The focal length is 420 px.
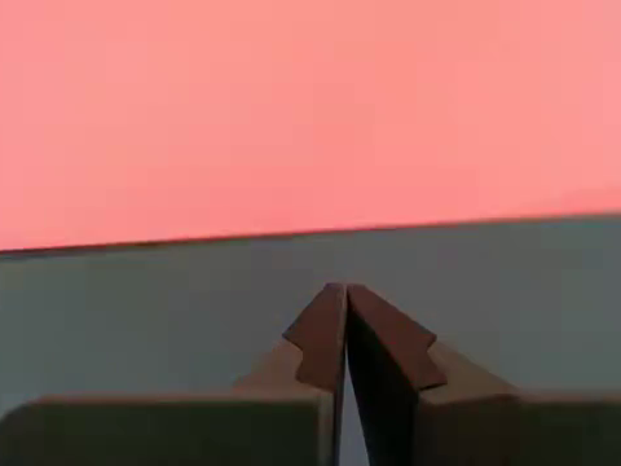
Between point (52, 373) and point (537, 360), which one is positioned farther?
point (537, 360)

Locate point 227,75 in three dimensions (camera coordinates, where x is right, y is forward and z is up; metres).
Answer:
(-0.028, 0.143, 0.053)

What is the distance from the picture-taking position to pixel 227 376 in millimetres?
132

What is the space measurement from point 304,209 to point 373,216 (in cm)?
2.4

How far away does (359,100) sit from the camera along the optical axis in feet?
0.48

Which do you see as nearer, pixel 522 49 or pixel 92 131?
pixel 92 131

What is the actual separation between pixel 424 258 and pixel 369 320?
69mm

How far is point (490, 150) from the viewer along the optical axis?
0.496 feet

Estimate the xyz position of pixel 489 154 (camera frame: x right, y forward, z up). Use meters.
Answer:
(0.064, 0.151, 0.028)

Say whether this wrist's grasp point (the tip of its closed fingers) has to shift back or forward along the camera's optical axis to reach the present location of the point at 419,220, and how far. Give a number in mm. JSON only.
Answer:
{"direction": "forward", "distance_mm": 37}

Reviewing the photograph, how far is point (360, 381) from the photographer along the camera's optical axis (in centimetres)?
9.0

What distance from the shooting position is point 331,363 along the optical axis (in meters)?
0.07

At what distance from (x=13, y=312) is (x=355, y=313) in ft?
0.36

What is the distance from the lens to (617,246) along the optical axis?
0.15m

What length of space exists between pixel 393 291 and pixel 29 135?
12.9cm

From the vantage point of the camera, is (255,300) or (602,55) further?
(602,55)

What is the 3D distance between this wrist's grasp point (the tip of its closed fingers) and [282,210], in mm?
46

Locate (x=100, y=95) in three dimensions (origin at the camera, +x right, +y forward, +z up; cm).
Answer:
(-6.9, 13.7, 4.5)

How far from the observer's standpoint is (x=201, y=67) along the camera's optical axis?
0.14 m

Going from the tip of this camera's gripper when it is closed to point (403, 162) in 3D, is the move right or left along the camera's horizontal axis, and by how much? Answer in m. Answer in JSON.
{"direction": "right", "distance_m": 0.022}

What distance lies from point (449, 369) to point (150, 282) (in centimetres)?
10.0

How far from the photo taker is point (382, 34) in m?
0.15

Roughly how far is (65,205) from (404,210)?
111mm

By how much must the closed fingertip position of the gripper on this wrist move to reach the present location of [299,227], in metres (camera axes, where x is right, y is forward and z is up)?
(-0.014, 0.032, 0.021)

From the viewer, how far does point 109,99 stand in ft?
0.45
